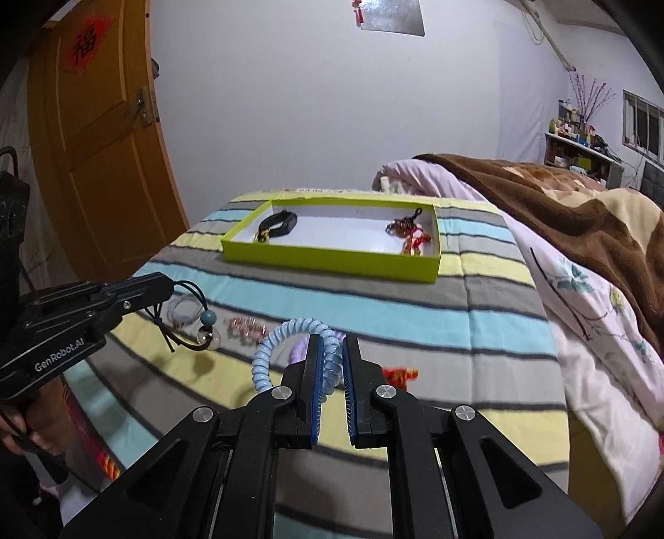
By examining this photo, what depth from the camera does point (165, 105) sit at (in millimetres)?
895

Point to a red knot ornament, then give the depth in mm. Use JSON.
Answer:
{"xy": [401, 375], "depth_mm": 164}

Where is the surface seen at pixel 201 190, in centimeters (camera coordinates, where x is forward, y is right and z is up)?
(124.7, -72.8, 49.6)

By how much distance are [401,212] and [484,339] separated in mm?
241

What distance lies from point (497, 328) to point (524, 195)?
524 mm

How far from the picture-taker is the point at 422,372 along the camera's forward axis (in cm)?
18.3

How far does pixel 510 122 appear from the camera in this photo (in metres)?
1.257

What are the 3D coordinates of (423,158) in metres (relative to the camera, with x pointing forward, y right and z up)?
(0.705, 0.292, 0.379)

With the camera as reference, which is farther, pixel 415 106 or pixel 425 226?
pixel 415 106

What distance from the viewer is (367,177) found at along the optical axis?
1400 mm

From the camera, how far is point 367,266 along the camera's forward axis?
275 millimetres

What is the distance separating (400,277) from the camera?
0.271 metres

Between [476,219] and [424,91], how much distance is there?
127.2 cm

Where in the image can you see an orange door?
(100,145)

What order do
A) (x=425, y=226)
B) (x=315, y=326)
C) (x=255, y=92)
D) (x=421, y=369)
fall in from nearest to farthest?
(x=315, y=326) < (x=421, y=369) < (x=425, y=226) < (x=255, y=92)

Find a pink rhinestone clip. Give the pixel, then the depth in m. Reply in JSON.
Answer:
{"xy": [245, 326], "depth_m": 0.240}

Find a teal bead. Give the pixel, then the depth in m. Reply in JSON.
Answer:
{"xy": [208, 319], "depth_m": 0.191}

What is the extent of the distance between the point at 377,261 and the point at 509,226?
354 millimetres

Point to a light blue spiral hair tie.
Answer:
[286,332]

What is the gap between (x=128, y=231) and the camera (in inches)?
38.33

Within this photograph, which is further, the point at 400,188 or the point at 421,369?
the point at 400,188

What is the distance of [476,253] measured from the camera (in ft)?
0.957
